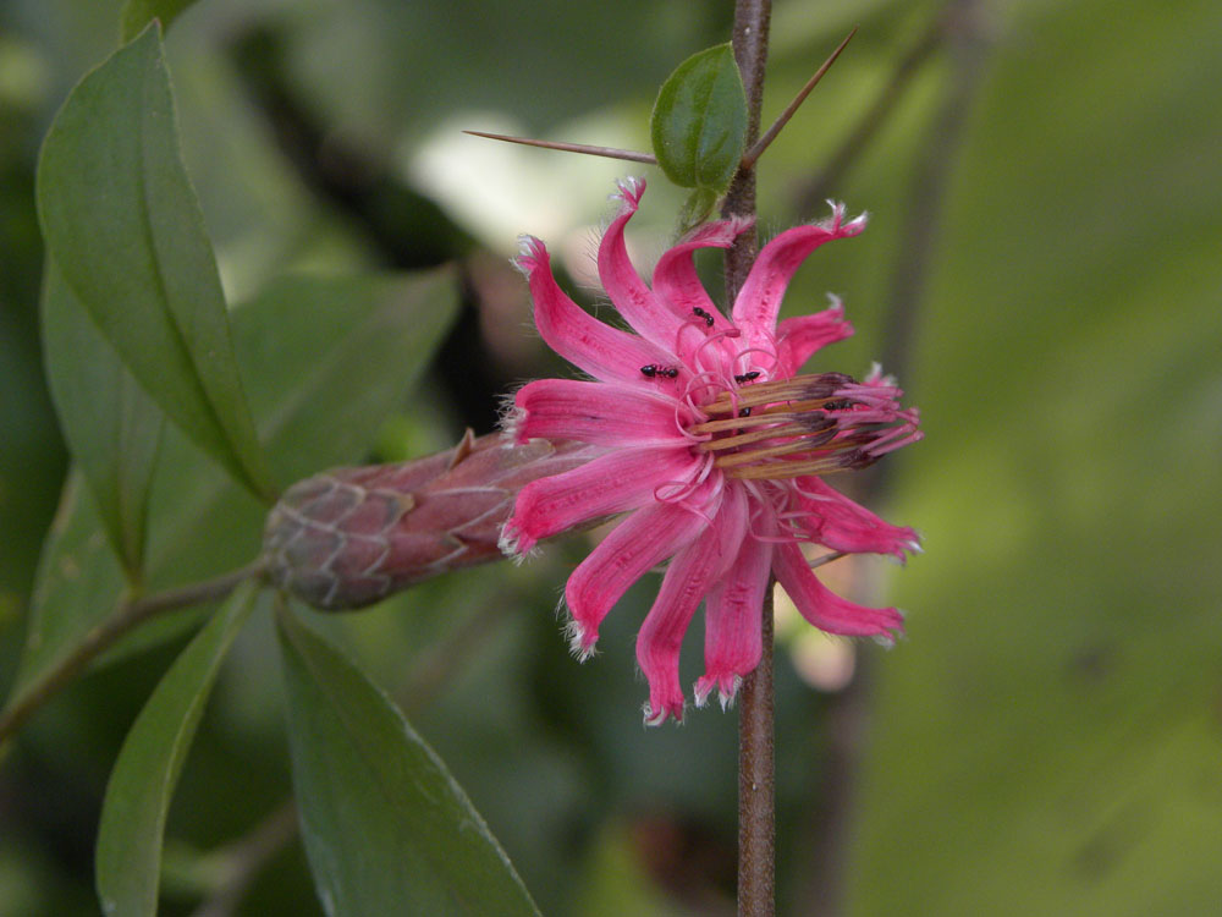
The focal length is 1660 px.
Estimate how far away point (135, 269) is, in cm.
14.8
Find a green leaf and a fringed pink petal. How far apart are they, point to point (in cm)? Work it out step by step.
Green leaf: at (144, 252), depth ≈ 14.7 cm
Fringed pink petal: at (686, 604), depth ≈ 13.8 cm
Offset in the image plane ≈ 5.6 cm
Depth offset = 14.7 - 13.8 = 0.9 cm
Distance = √(offset in the image plane² + depth offset²) = √(5.6² + 0.9²) = 5.7 cm
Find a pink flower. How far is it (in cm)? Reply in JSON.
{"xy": [703, 451], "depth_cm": 13.9}
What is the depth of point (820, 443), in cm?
13.6
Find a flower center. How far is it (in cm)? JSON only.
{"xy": [805, 427], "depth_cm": 13.6}
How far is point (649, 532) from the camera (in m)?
0.136
